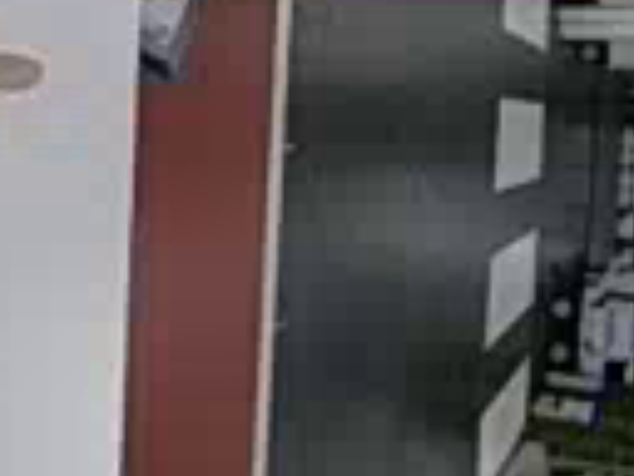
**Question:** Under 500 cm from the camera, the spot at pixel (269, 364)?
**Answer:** Yes.

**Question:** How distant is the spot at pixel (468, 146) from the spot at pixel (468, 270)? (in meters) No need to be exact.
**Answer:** 0.71

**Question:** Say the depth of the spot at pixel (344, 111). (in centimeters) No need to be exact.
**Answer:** 376

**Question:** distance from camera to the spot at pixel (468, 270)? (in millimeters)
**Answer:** 6053

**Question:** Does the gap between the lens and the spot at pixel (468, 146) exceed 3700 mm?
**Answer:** Yes.

